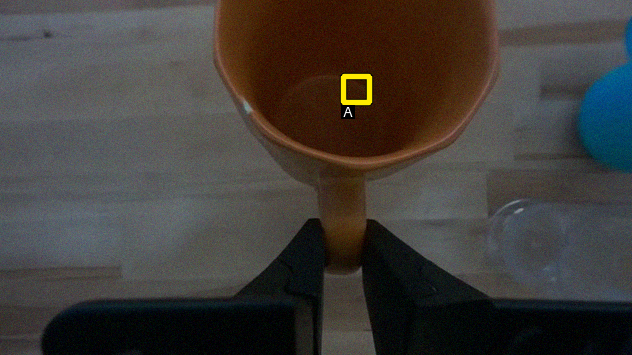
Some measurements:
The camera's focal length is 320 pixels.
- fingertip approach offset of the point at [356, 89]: 49 millimetres
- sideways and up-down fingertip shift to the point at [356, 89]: 7 millimetres to the right and 45 millimetres up
